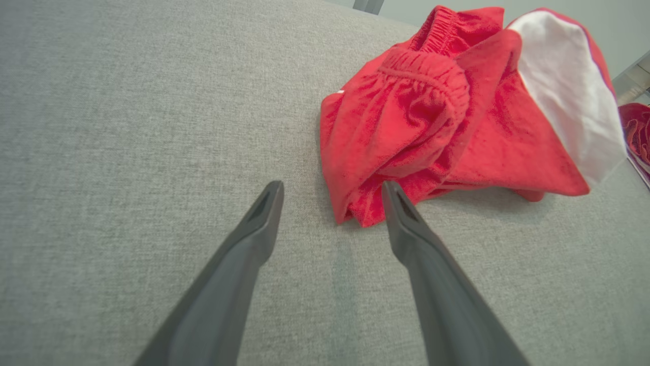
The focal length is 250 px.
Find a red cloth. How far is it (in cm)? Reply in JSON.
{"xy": [436, 125], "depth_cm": 10.4}
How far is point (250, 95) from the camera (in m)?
0.172
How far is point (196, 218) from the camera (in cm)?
12.0
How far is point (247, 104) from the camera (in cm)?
16.6
